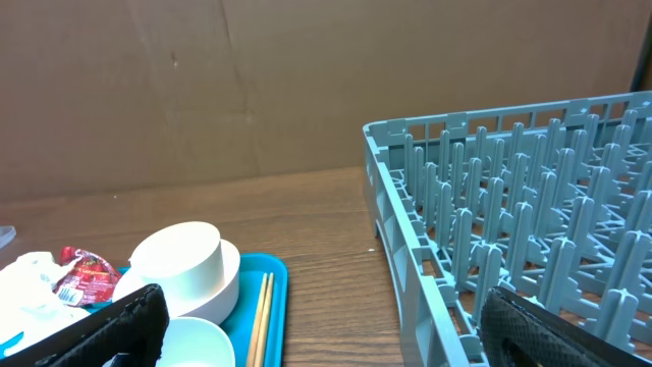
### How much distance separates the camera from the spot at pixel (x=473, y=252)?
It's about 34 centimetres away.

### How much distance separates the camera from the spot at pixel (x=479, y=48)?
It's about 54 centimetres away.

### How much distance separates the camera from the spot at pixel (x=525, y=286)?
It's about 31 centimetres away.

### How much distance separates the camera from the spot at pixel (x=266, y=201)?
It's about 55 centimetres away.

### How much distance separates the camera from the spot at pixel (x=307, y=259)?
It's about 40 centimetres away.

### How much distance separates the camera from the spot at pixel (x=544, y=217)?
It's about 36 centimetres away.

